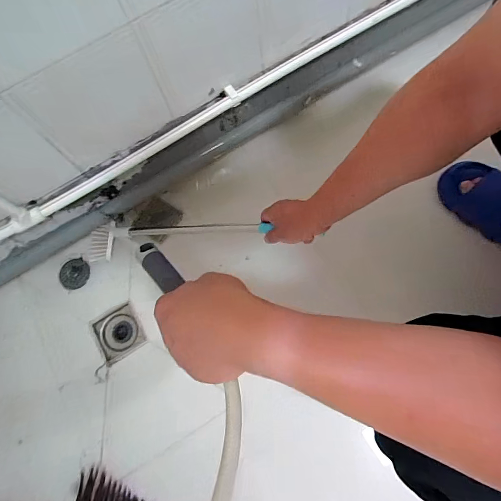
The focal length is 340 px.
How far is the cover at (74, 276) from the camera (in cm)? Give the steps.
Endpoints: (74, 258), (74, 290)
True span ≈ 7.2 cm
Span in the image = 290 - 258 = 32 px
Distance = focal length * true span / span in the image = 340 * 7.2 / 32 = 76.5 cm
